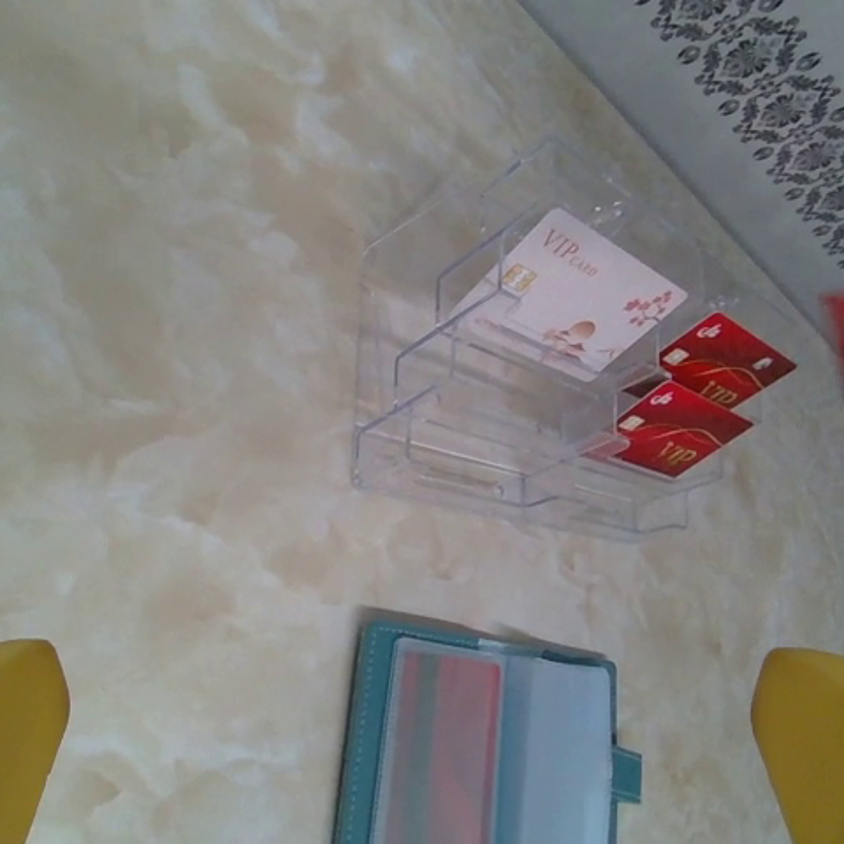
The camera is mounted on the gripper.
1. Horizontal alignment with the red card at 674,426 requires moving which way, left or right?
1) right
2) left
1)
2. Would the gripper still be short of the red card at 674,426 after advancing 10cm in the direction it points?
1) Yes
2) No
1)
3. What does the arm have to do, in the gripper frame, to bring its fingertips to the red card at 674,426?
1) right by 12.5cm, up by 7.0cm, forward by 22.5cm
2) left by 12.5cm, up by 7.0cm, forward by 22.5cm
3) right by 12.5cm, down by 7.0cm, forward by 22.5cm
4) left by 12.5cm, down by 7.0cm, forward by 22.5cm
3)
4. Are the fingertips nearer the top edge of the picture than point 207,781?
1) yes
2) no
1)
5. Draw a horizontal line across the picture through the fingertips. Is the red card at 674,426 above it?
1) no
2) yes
2)
